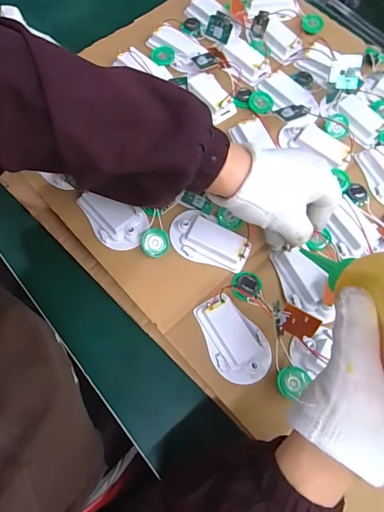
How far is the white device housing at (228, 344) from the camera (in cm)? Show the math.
Endpoints: (209, 299), (257, 382)
Physical size ≈ 8.6 cm
Size in pixels = √((257 - 209)² + (382 - 299)²) = 96 px
Focal length ≈ 360 px
Distance from the camera = focal length × physical size / size in pixels = 360 × 8.6 / 96 = 32.2 cm
